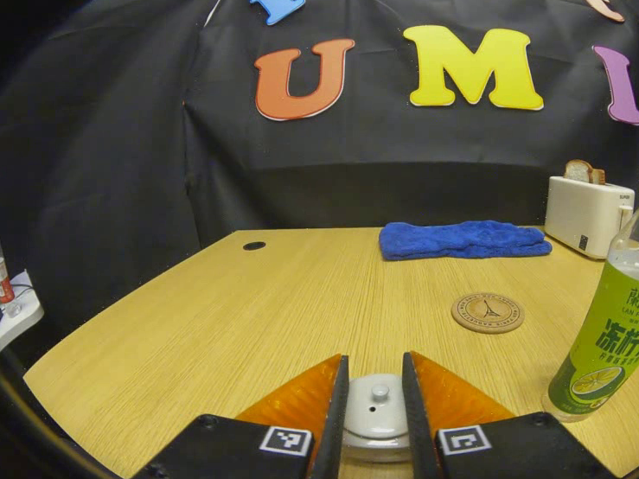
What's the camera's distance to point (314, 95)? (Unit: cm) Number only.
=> 65.3
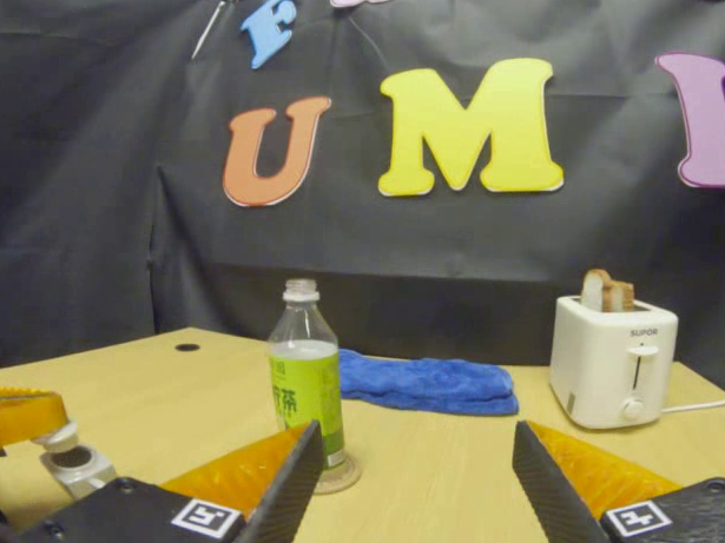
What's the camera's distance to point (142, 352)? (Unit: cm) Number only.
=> 71.4
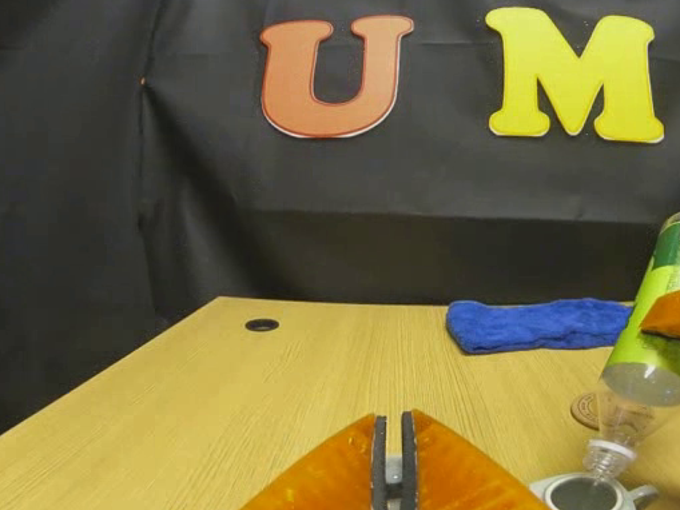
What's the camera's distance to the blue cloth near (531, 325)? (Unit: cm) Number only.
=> 55.6
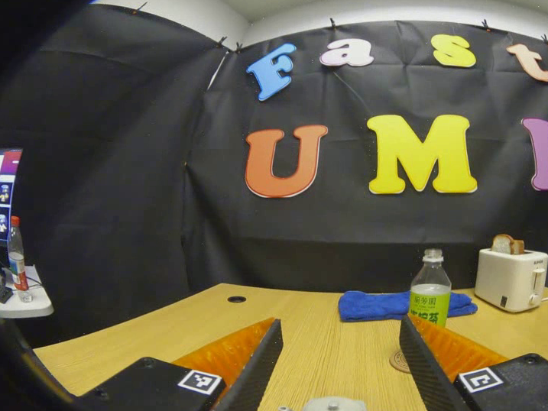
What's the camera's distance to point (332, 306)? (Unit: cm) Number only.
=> 56.2
